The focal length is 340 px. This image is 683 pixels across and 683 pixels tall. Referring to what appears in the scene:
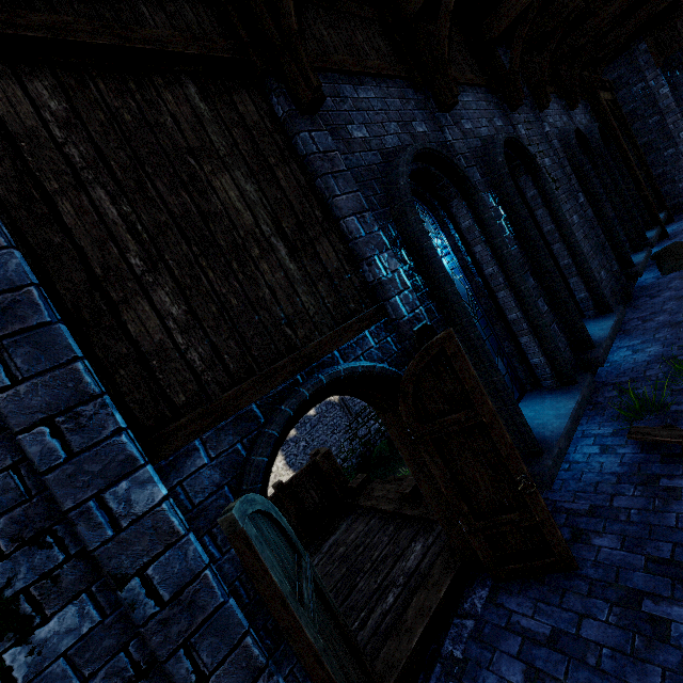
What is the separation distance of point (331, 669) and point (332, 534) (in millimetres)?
4501

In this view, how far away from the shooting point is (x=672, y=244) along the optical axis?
1077 cm

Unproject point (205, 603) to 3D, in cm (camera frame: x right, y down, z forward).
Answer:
(-80, 155, 202)

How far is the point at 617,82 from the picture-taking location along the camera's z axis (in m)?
14.6

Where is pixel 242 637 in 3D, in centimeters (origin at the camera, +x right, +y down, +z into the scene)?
(-60, 180, 208)

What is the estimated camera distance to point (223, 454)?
2445 millimetres

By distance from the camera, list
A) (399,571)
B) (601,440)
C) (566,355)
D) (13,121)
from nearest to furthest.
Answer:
(13,121), (399,571), (601,440), (566,355)

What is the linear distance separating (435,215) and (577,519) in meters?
4.42

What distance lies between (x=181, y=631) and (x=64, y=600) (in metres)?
0.63

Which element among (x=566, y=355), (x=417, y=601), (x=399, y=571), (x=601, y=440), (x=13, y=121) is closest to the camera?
(x=13, y=121)

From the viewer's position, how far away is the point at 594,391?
591cm

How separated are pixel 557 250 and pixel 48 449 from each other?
8.41 meters

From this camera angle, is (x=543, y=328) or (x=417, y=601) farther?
(x=543, y=328)

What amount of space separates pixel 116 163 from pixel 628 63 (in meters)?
20.6

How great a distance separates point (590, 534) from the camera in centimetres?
358

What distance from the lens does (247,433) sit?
258 centimetres

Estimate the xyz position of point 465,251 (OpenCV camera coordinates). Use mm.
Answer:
(1980, -1436, 5438)

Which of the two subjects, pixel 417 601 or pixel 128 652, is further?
pixel 417 601

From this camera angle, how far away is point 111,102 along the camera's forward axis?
261cm

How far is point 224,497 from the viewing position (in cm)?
238

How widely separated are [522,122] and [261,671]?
10090mm

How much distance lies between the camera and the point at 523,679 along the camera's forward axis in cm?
275
